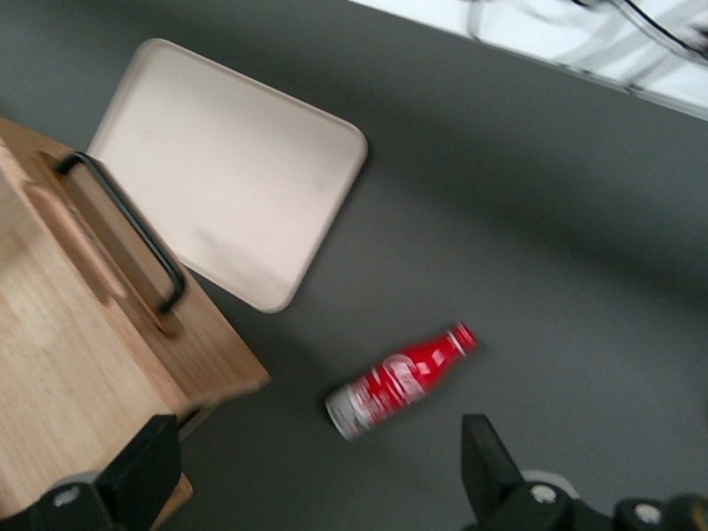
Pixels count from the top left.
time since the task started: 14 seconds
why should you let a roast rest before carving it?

resting lets the juices settle back into the meat so fewer run out when you cut it.

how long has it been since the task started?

14 seconds

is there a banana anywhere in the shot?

no, there's no banana in view.

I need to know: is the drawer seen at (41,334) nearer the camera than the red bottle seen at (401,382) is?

Yes

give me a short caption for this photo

tabletop scene beside a wooden cabinet

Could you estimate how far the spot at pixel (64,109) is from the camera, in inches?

Close to 27.7 in.

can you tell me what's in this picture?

a red bottle and a pale tray lie on a dark grey surface next to a wooden box-like unit with a black handle, with black gripper fingers at the bottom edge.

